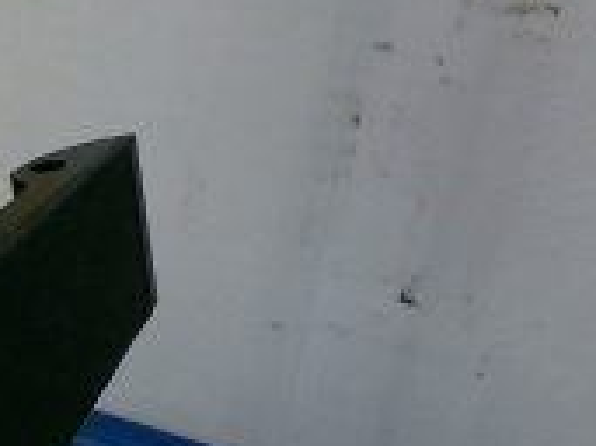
Who's closer to the camera, point x=287, y=419 or point x=472, y=123?
Options: point x=472, y=123 | point x=287, y=419
-> point x=472, y=123
Point x=99, y=85 is how far from point x=109, y=54?
Options: 15 mm | 76 mm | 44 mm | 25 mm
-> 15 mm
distance from camera to point x=99, y=85?
Options: 198 mm | 66 mm | 344 mm | 114 mm
-> 344 mm
Please tell me the depth of point x=109, y=54 as seen from the camera.
Options: 516 mm | 341 mm
-> 341 mm
distance camera point x=332, y=405
Options: 651 mm | 331 mm
-> 331 mm
Along the viewing direction, how far away is point x=479, y=381?
Options: 309 mm | 200 mm
-> 309 mm
Tell me the distance between the camera and point x=249, y=113.
Options: 324 mm | 696 mm
-> 324 mm
